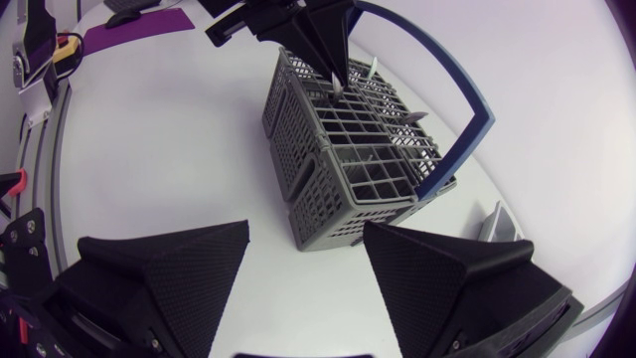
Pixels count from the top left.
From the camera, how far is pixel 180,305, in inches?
~1.8 inches
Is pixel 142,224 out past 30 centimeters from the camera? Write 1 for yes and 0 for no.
0
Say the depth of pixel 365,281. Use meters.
~0.234 meters
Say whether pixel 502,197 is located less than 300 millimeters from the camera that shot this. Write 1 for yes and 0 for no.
0
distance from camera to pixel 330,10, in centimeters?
~11.6 centimeters
